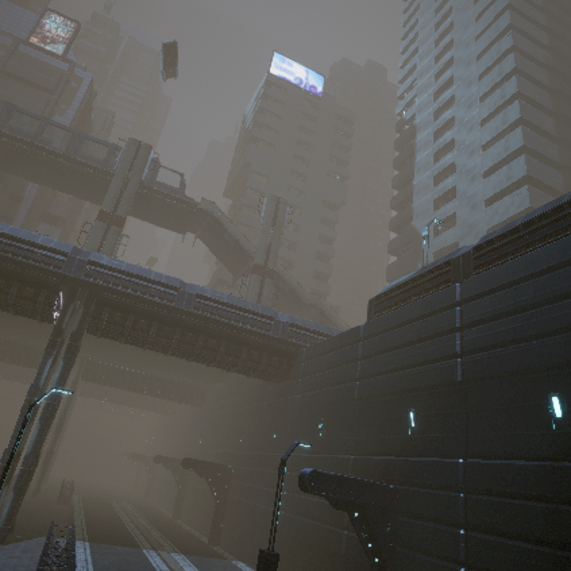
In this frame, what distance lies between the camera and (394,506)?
15.1m

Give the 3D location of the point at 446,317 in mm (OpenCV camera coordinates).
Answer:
(5757, 1154, 15864)

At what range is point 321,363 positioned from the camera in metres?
23.4

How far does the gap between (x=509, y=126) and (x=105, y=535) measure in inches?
1672

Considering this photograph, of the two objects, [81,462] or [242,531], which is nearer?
[242,531]

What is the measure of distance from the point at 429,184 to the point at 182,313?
104 feet

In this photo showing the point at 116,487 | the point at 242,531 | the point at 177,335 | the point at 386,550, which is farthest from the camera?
the point at 116,487

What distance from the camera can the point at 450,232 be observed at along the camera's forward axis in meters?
39.6

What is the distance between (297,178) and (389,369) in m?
51.6

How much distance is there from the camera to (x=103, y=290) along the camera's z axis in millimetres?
22792

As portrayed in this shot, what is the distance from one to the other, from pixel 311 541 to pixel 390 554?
590 centimetres

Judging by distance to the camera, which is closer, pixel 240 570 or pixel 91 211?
pixel 240 570

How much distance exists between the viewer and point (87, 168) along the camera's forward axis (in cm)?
3813

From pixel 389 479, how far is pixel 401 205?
3845 cm

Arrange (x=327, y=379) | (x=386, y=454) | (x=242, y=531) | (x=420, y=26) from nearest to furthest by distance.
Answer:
(x=386, y=454) < (x=327, y=379) < (x=242, y=531) < (x=420, y=26)

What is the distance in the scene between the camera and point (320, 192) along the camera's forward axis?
65.8m

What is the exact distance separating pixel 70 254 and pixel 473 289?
63.4 ft

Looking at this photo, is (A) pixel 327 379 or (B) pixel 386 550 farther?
(A) pixel 327 379

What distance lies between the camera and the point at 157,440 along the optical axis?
2481 inches

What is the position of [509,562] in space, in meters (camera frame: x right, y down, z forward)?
(5.57, 6.90, 11.14)

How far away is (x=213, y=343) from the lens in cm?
2468

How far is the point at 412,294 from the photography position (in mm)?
18731

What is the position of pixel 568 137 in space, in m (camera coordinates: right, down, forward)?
(24.52, -12.94, 38.39)
